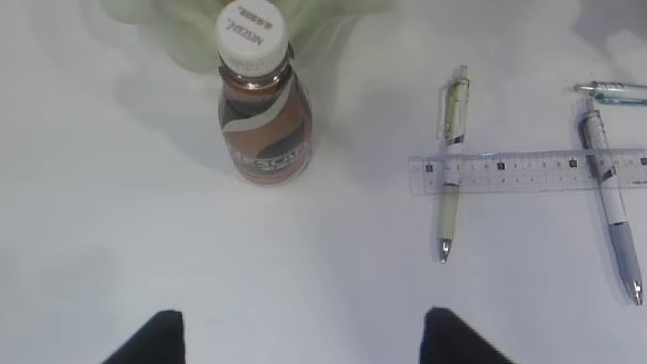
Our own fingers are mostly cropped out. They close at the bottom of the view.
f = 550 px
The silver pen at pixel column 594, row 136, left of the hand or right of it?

Right.

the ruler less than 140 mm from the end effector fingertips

Nope.

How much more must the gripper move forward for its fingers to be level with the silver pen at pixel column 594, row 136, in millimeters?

285 mm.

